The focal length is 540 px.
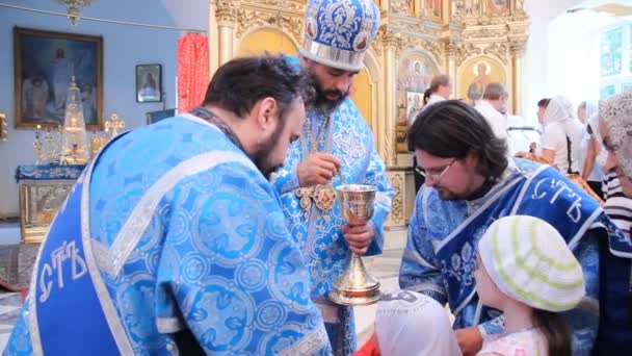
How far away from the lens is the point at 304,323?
0.90 m

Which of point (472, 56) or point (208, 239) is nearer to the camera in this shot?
point (208, 239)

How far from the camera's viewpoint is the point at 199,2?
807 cm

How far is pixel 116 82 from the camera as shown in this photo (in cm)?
1131

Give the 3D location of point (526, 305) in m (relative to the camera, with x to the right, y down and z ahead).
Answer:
(0.49, 0.30, 1.25)

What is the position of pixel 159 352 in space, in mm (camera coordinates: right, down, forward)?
(-259, 288, 893)

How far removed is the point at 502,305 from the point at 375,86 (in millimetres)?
7155

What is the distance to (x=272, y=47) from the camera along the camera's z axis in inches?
281

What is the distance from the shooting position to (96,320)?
0.87m

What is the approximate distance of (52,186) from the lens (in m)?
7.34

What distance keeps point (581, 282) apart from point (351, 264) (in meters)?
0.62

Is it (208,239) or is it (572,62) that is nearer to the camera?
(208,239)

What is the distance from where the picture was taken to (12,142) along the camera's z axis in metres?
10.4

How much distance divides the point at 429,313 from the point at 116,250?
72 cm

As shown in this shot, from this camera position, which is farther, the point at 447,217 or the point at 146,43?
the point at 146,43

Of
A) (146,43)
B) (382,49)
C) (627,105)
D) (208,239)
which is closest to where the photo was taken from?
(208,239)

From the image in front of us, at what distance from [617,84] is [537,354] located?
365 inches

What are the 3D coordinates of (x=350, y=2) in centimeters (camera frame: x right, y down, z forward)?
(12, -61, 189)

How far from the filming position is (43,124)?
10.7 m

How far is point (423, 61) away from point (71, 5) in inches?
208

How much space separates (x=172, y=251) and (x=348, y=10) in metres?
1.27

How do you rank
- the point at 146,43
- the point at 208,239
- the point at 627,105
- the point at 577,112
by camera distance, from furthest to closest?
the point at 146,43, the point at 577,112, the point at 627,105, the point at 208,239

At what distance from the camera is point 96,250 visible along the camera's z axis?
0.90 metres
